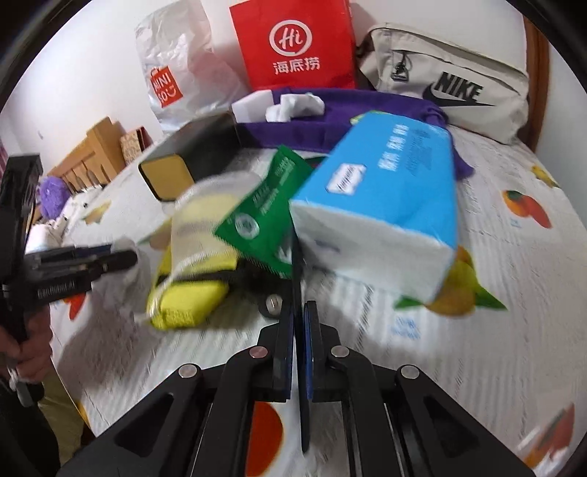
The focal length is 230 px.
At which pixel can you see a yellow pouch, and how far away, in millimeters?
(191, 297), 113 millimeters

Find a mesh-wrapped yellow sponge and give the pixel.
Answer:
(209, 217)

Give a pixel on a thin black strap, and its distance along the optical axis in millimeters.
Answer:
(296,272), 135 millimeters

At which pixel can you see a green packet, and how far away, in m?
[264,220], 0.148 m

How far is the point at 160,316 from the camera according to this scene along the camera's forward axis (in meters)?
0.111

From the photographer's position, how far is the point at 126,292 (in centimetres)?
15.9

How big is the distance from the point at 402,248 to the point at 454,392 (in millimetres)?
89

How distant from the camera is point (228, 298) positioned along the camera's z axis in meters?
0.144

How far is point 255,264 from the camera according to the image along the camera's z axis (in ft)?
0.427

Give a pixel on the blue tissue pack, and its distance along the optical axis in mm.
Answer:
[382, 191], 105 mm

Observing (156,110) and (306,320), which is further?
(156,110)

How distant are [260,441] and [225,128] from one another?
0.999ft

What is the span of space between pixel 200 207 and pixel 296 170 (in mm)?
86

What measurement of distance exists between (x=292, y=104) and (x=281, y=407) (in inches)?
13.10

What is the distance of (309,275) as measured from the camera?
0.484 feet

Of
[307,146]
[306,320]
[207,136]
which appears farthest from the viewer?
[307,146]

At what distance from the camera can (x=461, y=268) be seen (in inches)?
5.17

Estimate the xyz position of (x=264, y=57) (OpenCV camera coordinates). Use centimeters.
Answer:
(-7.0, -39.6, 33.7)

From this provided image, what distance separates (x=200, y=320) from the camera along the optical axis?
0.110 metres

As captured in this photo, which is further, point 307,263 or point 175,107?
point 175,107

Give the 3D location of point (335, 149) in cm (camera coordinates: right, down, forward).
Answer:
(2.5, -6.8, 14.2)

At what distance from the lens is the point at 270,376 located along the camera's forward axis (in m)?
0.069
